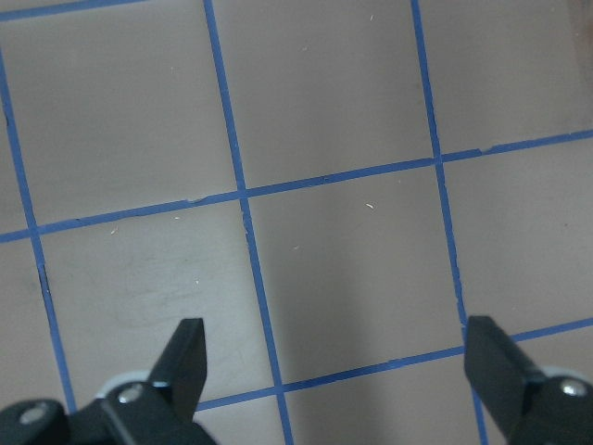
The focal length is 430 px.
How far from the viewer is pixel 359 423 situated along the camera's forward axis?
1.691 feet

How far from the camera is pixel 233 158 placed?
1.689ft

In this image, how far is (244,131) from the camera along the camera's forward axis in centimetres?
51.5

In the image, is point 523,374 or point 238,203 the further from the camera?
point 238,203

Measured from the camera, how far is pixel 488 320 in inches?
5.36

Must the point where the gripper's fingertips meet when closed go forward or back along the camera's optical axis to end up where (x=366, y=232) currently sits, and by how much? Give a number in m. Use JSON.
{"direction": "forward", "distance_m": 0.350}

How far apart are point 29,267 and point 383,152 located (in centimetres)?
43.3

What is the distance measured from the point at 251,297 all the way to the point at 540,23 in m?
0.460

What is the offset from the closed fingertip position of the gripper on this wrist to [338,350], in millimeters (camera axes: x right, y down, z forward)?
(30, 115, 356)

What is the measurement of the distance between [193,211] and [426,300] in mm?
296

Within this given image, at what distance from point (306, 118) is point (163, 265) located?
246mm

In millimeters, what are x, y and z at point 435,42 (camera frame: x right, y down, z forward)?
(151, -207, 499)

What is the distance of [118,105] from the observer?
0.523 meters

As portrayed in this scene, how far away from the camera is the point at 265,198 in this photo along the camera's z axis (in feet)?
1.690

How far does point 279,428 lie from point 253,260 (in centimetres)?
20.5

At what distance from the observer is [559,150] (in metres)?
0.495

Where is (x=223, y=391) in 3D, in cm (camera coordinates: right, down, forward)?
(-9.7, 20.6, 52.4)

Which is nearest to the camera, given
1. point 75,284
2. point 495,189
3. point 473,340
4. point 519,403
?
point 519,403

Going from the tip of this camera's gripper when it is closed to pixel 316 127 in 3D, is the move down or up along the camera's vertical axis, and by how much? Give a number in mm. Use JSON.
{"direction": "up", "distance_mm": 149}

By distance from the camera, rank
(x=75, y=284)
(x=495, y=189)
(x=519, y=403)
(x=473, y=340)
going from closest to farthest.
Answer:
(x=519, y=403)
(x=473, y=340)
(x=495, y=189)
(x=75, y=284)

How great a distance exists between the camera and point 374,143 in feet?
1.660

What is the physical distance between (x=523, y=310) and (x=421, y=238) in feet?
0.471

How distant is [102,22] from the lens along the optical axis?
20.52 inches

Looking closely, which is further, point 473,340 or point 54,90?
point 54,90

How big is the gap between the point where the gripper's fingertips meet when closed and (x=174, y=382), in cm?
6.6

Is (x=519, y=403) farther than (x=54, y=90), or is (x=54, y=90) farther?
(x=54, y=90)

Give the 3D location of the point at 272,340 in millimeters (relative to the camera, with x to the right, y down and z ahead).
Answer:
(-37, 143, 517)
